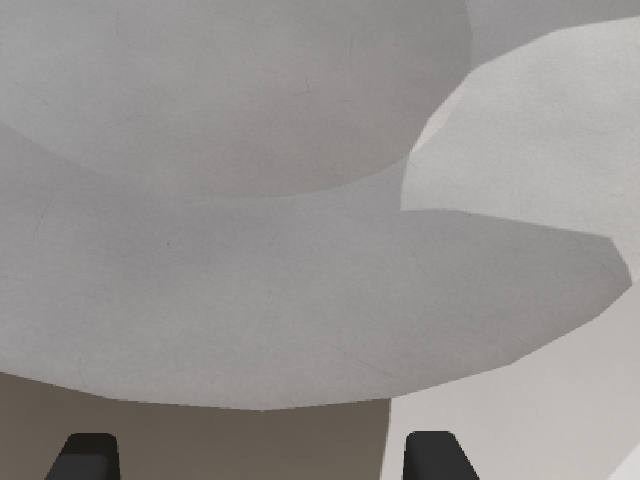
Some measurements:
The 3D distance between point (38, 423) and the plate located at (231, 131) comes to 72mm.
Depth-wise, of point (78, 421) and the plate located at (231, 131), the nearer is point (78, 421).
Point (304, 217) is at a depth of 142mm.
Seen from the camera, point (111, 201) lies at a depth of 132mm.
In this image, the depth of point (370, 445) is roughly 126mm.
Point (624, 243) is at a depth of 138mm.
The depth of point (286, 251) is 132mm.
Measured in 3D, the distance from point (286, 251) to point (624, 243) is 63mm.
